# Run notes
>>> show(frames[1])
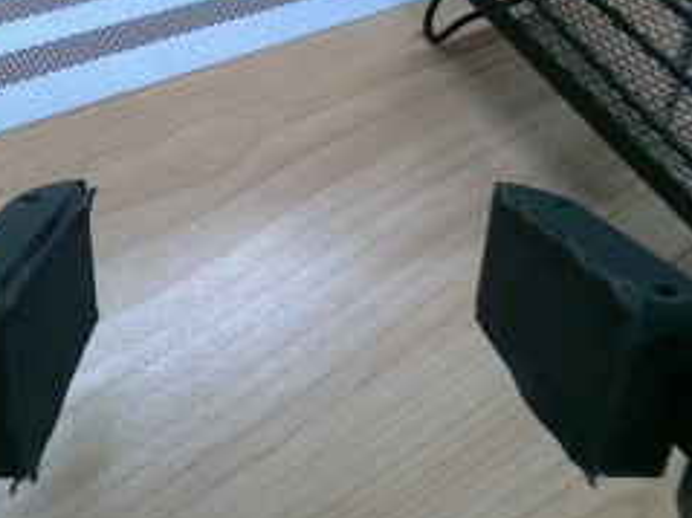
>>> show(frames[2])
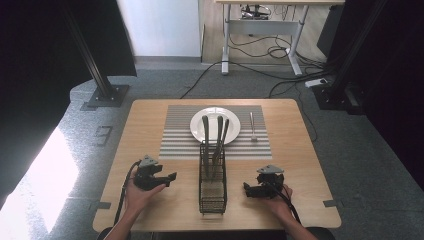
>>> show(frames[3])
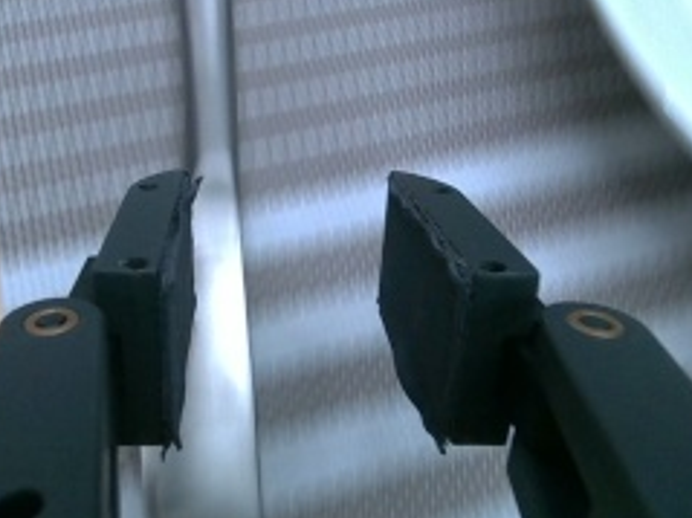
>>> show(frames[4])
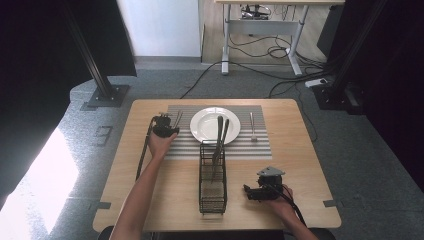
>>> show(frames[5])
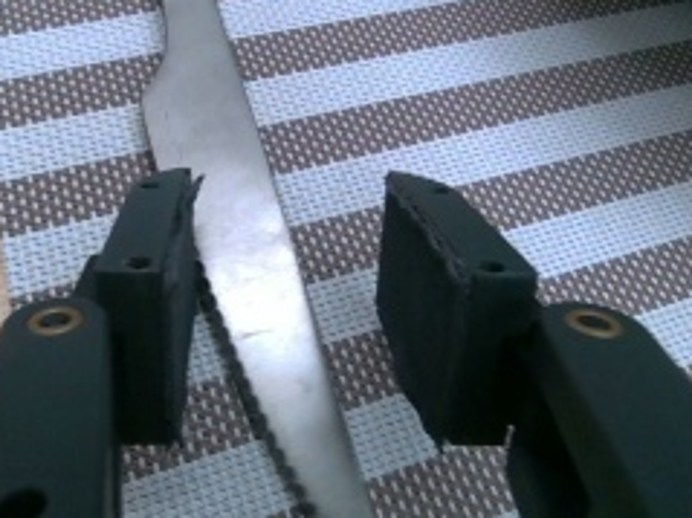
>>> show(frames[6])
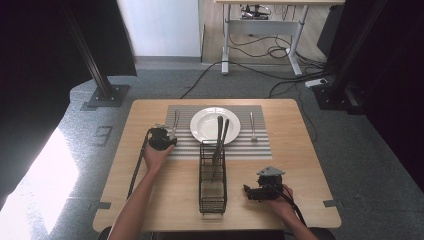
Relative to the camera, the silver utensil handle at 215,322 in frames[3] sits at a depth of 4.7 inches.
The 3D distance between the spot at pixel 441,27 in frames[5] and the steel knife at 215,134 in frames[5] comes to 2.4 inches.
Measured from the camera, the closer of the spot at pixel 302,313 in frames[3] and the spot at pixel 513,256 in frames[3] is the spot at pixel 513,256 in frames[3].
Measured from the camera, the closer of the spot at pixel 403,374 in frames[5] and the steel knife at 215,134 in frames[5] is the spot at pixel 403,374 in frames[5].
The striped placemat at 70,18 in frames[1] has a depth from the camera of 6.9 inches.
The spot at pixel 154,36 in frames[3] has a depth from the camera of 5.6 inches.
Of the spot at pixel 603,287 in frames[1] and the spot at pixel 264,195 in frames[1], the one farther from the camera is the spot at pixel 264,195 in frames[1].
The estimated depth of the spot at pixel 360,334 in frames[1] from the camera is 6.2 inches.
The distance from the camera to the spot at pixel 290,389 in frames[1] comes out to 5.8 inches.
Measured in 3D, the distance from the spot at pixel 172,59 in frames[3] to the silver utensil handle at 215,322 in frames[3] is 2.5 inches.
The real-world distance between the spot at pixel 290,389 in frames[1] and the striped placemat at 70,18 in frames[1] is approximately 5.0 inches.
